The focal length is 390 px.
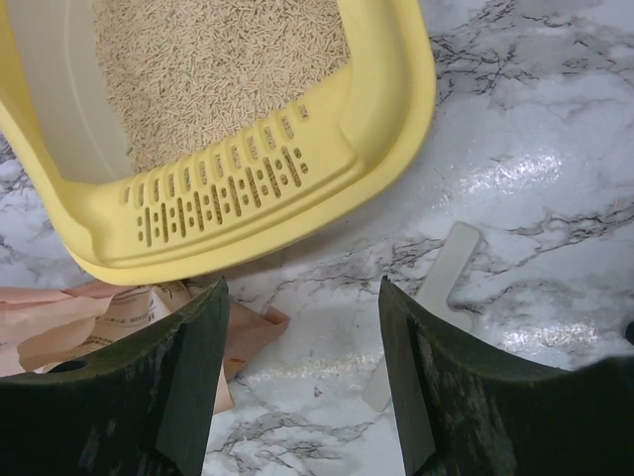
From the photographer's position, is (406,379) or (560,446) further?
(406,379)

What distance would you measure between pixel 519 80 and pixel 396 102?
124 millimetres

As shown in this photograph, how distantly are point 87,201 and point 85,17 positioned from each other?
8.12 inches

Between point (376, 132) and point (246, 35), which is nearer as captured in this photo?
point (376, 132)

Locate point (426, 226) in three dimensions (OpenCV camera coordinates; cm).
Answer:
(7.7, -1.0, 27.9)

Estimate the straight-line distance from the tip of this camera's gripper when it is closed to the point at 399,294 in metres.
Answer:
0.039

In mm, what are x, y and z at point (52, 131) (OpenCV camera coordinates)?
(-194, -79, 280)

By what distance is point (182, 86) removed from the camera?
318mm

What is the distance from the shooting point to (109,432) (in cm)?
6.3

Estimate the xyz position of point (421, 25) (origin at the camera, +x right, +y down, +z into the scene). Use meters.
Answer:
(0.052, -0.109, 0.195)

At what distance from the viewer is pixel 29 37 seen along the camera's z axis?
0.298 metres

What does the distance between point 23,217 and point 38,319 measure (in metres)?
0.212

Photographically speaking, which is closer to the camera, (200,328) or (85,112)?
(200,328)

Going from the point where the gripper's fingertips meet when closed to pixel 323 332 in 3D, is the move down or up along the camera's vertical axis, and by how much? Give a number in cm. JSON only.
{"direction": "down", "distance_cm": 5.3}

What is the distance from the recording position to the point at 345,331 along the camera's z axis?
0.300 m

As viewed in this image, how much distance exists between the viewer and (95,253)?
0.246m

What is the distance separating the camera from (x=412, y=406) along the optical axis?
9.6 centimetres

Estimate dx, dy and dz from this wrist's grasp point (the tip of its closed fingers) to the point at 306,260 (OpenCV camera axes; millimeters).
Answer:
(-4, -4, 160)

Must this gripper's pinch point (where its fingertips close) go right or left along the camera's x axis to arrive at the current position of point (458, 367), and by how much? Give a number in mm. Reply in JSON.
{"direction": "right", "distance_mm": 31}

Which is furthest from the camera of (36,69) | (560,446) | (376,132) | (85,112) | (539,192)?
(85,112)

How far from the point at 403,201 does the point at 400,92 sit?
0.346 feet

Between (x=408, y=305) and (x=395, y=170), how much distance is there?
0.106 metres

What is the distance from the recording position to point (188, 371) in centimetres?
10.1

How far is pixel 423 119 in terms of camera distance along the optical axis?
0.198m

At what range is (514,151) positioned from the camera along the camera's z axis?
0.260 m

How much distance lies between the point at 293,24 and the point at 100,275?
0.764 feet

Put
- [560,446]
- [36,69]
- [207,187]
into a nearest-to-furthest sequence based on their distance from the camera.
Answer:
[560,446], [207,187], [36,69]
